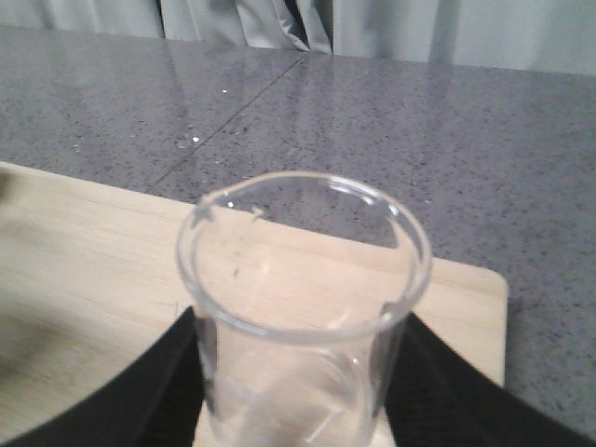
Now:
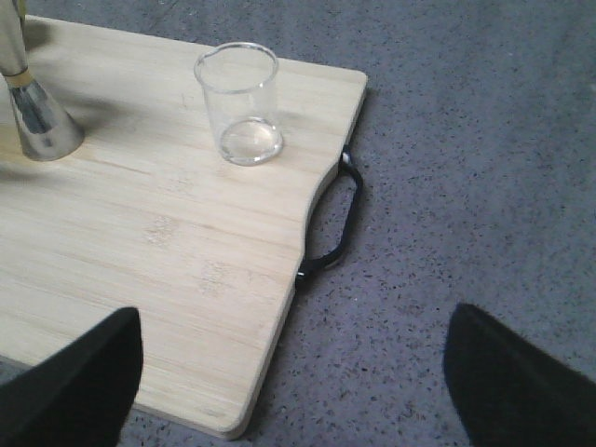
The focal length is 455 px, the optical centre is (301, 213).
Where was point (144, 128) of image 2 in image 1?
[91, 379]
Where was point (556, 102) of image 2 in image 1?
out of view
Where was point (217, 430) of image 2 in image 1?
out of view
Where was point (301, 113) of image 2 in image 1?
hidden
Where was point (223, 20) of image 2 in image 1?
[261, 171]
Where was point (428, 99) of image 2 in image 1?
out of view
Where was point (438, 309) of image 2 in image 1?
out of view
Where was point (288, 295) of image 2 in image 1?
out of view
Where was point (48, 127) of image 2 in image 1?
out of view
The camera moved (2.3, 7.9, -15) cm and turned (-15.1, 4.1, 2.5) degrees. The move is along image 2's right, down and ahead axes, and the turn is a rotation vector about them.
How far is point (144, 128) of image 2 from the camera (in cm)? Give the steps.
In image 1: (91, 379)
Lens distortion: small
Without the rotation = (91, 379) rotated by (15.1, -4.1, -2.5) degrees = (69, 265)
Parallax in y = 265 - 128 = 137 px
Pixels from centre = 265 - 213 = 52 px
Depth = (focal length * move down - pixels from centre * move ahead) / parallax = (455 * 7.9 - 52 * (-15)) / 137 = (3594.5 - (-780)) / 137 = 4374.5 / 137 = 31.9 cm
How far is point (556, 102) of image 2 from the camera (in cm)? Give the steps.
In image 1: out of view, so can't triangulate
Depth: about 36.1 cm
